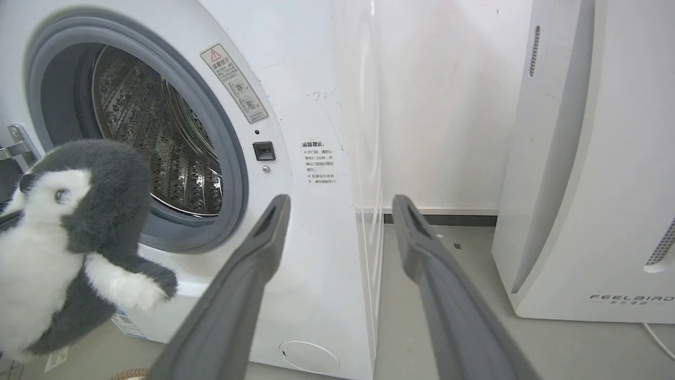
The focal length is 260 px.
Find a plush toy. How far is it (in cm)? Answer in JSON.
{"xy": [68, 232], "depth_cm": 21.3}
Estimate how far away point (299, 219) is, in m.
0.304
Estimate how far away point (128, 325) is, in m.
0.578
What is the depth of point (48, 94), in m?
0.340
